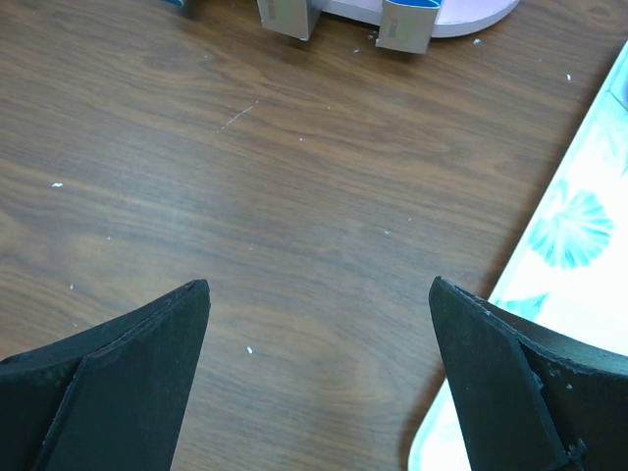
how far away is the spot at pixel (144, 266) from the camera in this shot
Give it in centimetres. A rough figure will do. 30
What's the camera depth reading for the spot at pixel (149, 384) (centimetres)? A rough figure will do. 10
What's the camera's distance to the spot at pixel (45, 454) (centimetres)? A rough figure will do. 7
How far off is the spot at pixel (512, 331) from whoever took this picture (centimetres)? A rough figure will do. 9
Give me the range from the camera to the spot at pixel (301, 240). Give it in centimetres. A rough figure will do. 31
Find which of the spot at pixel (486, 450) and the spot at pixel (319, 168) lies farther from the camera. spot at pixel (319, 168)
